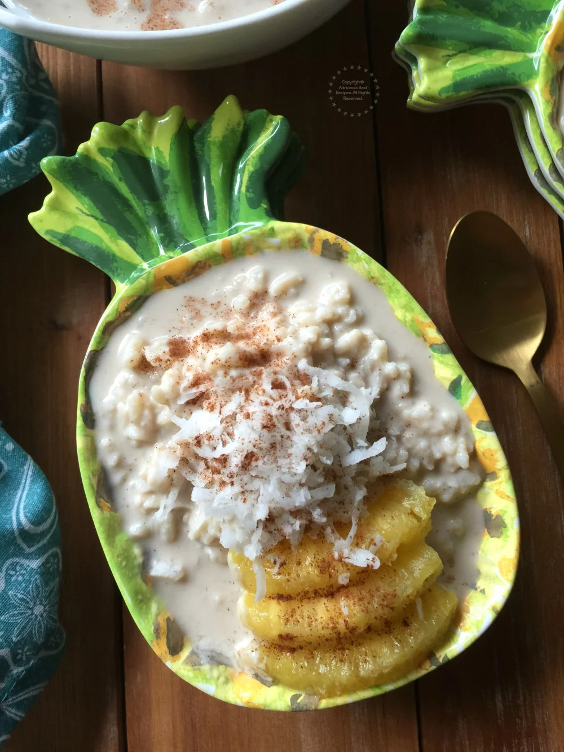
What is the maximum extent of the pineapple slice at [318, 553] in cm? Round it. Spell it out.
seven centimetres
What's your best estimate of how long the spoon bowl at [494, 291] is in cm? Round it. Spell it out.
seven centimetres
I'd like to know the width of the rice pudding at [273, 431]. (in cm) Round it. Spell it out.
thirteen centimetres
